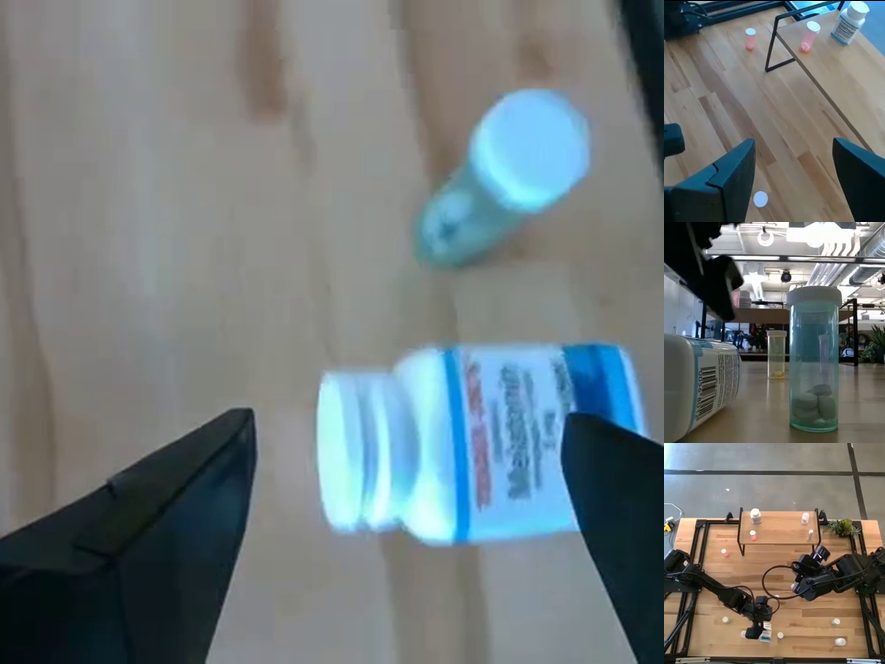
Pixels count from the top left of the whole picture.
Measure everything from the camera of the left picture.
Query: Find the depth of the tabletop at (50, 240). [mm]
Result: Approximately 176 mm.
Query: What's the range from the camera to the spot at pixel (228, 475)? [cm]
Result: Depth: 8.8 cm.
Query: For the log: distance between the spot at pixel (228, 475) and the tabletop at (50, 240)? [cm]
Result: Somewhere around 11.9 cm.
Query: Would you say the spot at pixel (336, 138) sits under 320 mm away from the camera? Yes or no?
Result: Yes.
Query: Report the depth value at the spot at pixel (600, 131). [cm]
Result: About 21.8 cm from the camera.
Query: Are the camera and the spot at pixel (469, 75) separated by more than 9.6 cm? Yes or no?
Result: Yes.
